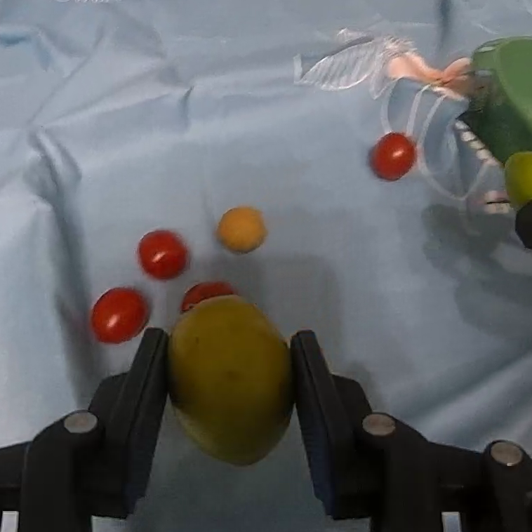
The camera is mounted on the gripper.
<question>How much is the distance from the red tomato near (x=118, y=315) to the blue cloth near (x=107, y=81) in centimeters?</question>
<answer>I get 18.7 cm.</answer>
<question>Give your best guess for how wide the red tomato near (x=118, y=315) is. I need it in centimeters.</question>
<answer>It measures about 2.9 cm.</answer>
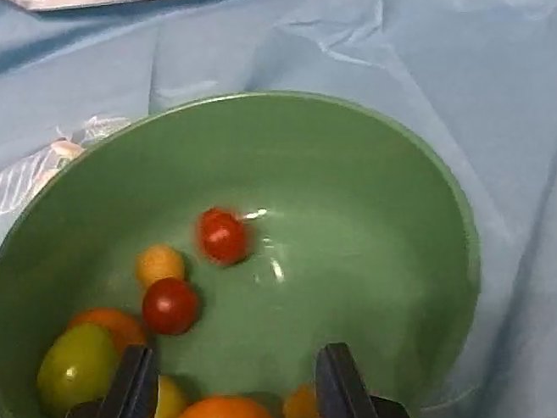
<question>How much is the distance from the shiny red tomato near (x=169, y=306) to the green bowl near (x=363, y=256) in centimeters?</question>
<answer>I get 10.1 cm.</answer>
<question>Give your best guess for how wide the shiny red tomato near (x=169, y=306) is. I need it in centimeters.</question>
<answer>It measures about 2.9 cm.</answer>
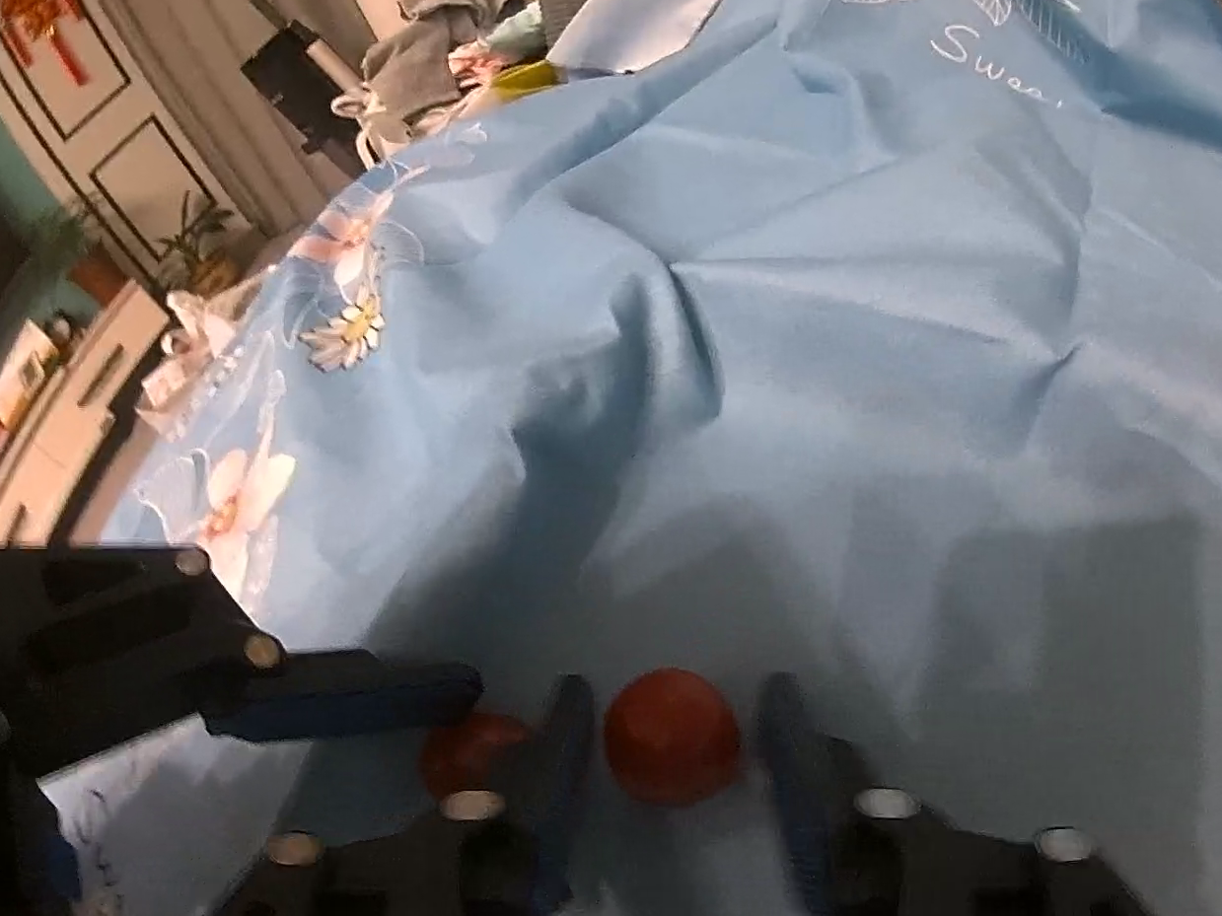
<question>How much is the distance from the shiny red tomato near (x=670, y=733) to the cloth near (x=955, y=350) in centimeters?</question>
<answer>I get 10.5 cm.</answer>
